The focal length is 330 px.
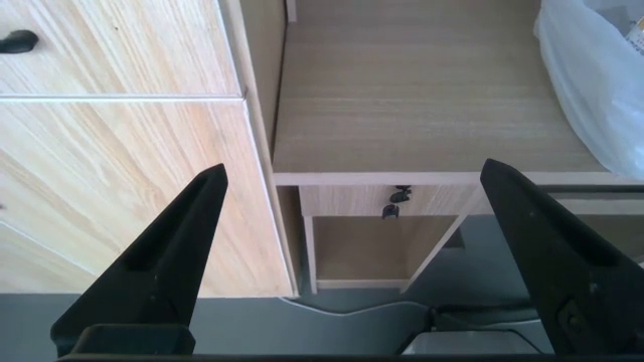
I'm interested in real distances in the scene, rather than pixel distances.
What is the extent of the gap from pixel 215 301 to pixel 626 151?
1000 millimetres

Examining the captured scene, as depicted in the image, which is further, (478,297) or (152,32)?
(478,297)

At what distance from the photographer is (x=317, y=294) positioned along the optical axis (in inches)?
40.72

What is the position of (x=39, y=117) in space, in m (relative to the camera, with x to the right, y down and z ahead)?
(-0.295, -0.077, 0.349)

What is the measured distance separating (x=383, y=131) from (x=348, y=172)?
0.09 m

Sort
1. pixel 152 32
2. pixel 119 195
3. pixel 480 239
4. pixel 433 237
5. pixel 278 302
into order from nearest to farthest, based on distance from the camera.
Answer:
1. pixel 152 32
2. pixel 119 195
3. pixel 433 237
4. pixel 278 302
5. pixel 480 239

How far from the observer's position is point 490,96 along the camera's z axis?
19.49 inches

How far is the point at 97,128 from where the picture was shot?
0.36 meters

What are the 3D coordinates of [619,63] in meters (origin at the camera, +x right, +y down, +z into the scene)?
(0.334, -0.142, 0.375)

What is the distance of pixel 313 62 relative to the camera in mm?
527

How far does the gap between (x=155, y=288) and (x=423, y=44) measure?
587 mm

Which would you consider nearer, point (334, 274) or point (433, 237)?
point (433, 237)

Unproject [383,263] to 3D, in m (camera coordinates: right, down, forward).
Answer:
(0.178, 0.213, 0.963)

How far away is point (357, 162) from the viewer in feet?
1.39

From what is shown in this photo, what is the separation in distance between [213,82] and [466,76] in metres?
0.39

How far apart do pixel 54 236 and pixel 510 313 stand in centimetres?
116.5

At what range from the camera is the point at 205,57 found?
0.29 meters

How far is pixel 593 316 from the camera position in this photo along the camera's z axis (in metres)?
0.08

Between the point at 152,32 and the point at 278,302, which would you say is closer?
the point at 152,32

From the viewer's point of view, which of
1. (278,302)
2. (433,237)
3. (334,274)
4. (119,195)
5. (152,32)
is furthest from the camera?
(278,302)

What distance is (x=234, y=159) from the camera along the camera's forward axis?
406 millimetres

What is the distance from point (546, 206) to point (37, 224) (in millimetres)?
725

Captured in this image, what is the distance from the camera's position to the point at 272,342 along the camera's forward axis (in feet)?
3.15
